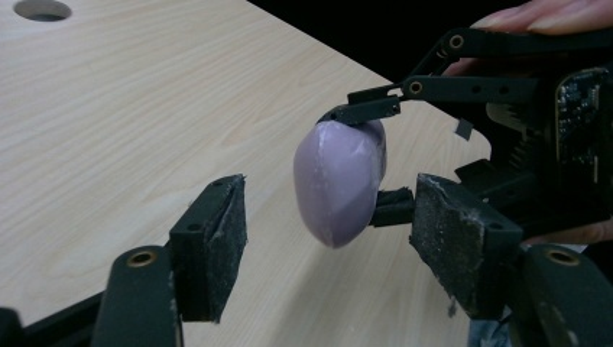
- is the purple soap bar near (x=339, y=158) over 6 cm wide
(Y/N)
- N
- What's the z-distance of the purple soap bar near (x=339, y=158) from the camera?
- About 12.4 cm.
